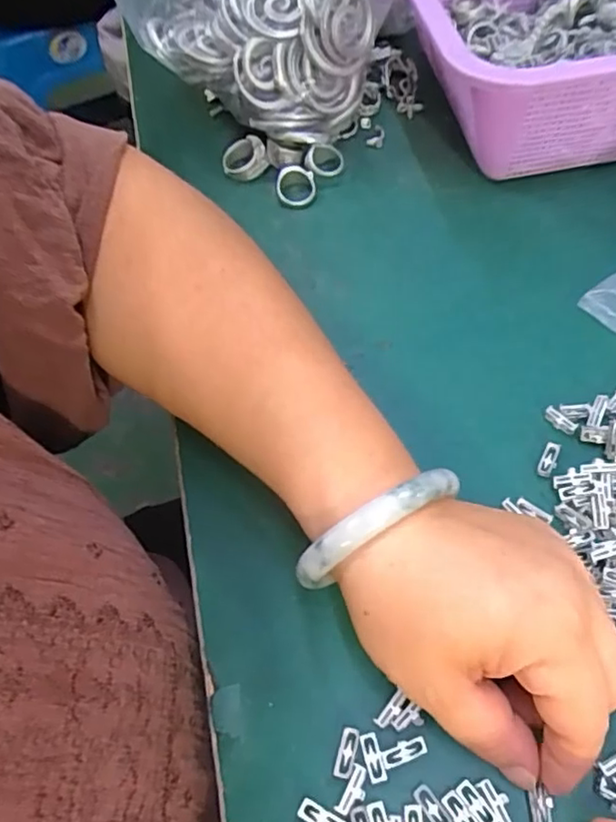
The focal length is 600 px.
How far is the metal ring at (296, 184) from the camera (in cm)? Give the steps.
Opposite edges: (296, 164), (296, 209)
True span ≈ 2.7 cm
Apparent span = 209 - 164 = 45 px
Depth = focal length * true span / apparent span = 600 * 2.7 / 45 = 36.0 cm
